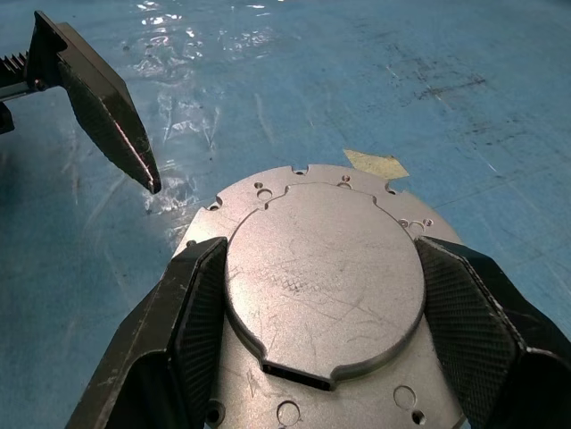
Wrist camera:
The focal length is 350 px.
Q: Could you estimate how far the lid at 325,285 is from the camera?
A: 0.090m
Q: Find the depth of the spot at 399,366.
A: 0.082m
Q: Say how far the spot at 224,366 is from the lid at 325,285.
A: 0.031m
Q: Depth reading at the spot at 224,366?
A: 0.083m
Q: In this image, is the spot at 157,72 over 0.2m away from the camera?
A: Yep
